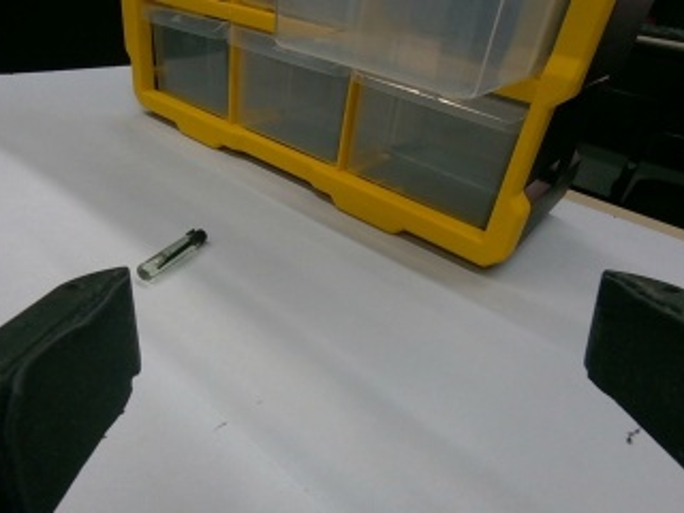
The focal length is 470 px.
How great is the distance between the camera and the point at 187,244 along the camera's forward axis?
0.27m

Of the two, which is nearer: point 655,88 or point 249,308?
point 249,308

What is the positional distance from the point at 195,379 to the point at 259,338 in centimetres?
3.9

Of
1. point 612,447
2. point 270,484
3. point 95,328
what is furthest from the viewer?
point 612,447

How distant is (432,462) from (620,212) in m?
0.40

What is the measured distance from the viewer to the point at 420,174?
314mm

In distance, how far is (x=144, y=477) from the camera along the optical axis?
0.16 meters

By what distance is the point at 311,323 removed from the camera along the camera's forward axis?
9.59 inches

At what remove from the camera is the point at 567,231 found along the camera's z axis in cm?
38.0

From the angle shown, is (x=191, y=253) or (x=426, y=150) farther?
(x=426, y=150)

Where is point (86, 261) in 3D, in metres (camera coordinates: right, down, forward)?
(-0.145, 0.003, 0.257)

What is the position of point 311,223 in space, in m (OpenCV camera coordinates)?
(-0.022, -0.024, 0.332)

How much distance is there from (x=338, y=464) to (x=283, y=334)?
0.07 meters

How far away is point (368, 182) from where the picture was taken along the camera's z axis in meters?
0.34

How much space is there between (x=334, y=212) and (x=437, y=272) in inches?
3.68

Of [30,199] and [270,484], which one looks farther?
[30,199]

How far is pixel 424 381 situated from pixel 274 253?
0.12 metres

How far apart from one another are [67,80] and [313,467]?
55.7cm

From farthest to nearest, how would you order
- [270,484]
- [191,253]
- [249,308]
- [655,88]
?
[655,88] > [191,253] > [249,308] > [270,484]

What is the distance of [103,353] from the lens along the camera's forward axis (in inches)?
2.86

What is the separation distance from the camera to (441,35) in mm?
200

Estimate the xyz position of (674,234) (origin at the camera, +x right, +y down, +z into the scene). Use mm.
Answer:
(321, -22, 460)

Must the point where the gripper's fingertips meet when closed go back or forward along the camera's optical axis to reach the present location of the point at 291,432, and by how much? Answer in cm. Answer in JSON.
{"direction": "forward", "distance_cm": 7.4}

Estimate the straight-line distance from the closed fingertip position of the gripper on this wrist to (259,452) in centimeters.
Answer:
10.1

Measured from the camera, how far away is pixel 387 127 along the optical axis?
31.5 centimetres

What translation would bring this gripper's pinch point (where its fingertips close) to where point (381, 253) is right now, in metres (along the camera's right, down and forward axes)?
(0.022, -0.009, 0.200)

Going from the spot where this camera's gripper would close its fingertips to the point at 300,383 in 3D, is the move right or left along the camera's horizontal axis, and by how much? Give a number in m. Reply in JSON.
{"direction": "left", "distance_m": 0.023}
